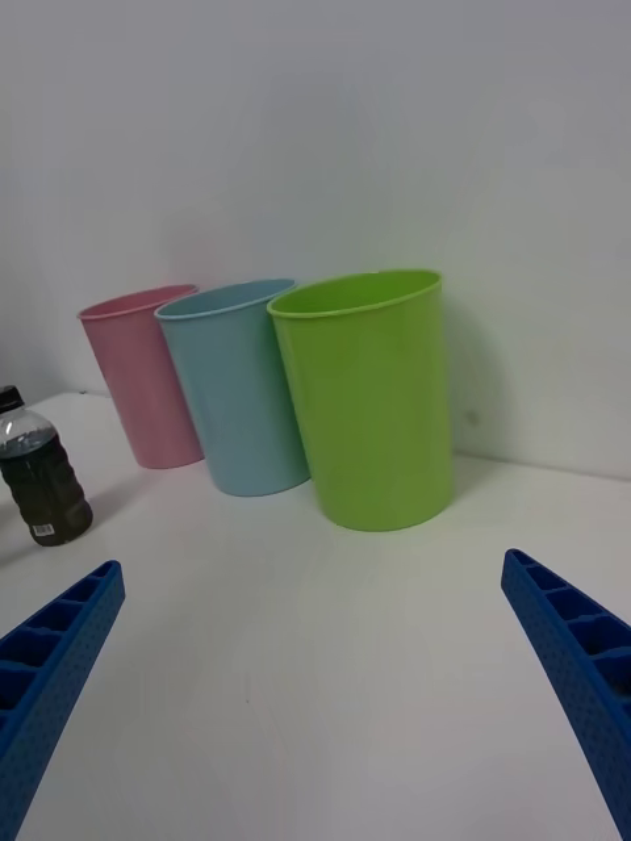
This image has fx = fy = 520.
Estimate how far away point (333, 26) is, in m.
0.477
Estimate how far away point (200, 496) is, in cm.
63.3
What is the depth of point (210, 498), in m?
0.622
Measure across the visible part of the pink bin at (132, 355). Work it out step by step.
True size ≈ 25.7 cm
Opposite edges: (138, 291), (142, 465)
Size in the image = √((142 - 138)² + (465 - 291)²) = 174 px
